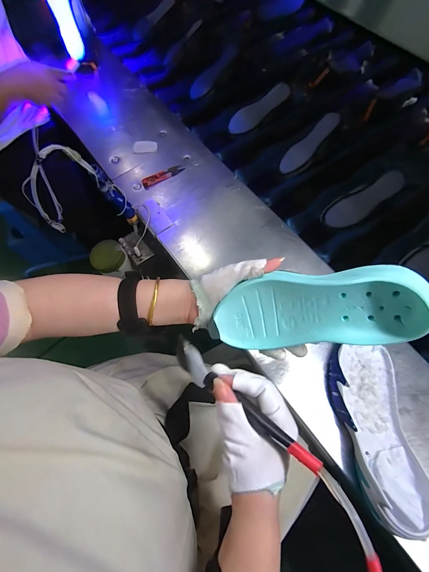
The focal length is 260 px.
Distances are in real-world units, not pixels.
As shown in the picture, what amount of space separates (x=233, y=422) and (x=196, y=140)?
0.636m

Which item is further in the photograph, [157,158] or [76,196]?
[76,196]

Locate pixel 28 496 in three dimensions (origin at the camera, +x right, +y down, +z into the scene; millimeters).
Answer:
(-110, 124, 156)

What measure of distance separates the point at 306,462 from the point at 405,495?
257 mm

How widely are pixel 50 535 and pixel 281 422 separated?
6.89 inches

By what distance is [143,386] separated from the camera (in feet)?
1.275

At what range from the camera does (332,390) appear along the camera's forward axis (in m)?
0.415

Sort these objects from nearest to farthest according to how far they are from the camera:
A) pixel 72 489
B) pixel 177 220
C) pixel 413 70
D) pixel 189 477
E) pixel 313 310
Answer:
1. pixel 72 489
2. pixel 313 310
3. pixel 189 477
4. pixel 177 220
5. pixel 413 70

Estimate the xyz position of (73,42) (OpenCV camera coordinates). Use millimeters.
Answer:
(-353, -609, 663)

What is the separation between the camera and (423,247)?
1.820 ft

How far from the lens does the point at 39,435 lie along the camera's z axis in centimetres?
17.8

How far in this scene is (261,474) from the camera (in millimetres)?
221

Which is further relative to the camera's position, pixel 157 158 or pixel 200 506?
pixel 157 158

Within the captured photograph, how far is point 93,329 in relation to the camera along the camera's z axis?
32.4 centimetres

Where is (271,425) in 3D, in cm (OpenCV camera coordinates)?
(5.0, 12.2, 23.2)

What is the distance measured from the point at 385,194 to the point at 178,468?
2.118 feet

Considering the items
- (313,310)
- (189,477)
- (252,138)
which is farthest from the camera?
(252,138)

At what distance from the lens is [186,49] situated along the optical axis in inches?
33.42

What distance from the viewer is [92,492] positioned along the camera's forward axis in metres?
0.183

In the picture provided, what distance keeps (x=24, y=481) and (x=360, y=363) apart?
44.3cm

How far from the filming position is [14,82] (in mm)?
596

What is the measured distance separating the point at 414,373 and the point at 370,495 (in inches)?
8.03

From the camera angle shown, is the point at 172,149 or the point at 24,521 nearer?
the point at 24,521
